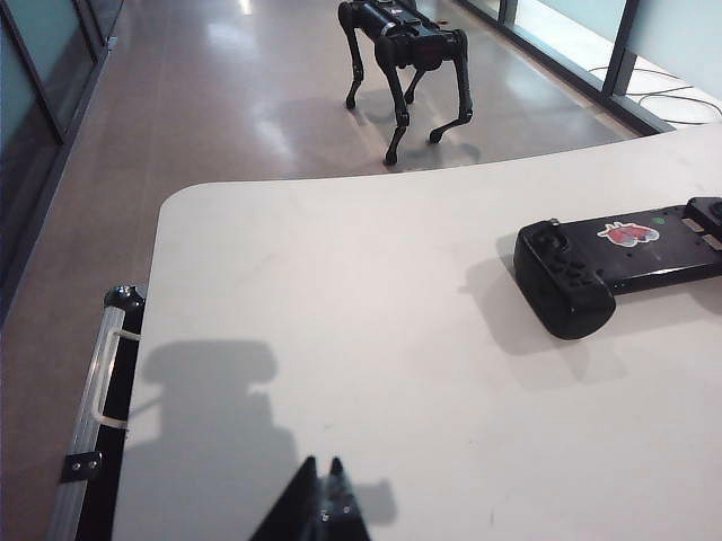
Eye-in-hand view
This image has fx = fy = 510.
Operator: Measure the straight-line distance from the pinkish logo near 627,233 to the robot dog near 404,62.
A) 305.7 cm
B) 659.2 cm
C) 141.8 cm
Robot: C) 141.8 cm
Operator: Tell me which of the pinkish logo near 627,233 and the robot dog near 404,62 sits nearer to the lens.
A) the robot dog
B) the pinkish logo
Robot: B) the pinkish logo
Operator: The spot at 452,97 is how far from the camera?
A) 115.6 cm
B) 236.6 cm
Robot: B) 236.6 cm
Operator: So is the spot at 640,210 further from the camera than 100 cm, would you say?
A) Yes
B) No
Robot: B) No
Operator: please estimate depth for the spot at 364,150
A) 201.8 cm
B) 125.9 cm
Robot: A) 201.8 cm
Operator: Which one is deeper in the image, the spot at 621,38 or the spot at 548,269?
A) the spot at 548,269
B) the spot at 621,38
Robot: B) the spot at 621,38
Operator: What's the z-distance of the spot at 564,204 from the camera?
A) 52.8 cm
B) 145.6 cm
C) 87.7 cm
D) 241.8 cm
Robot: A) 52.8 cm
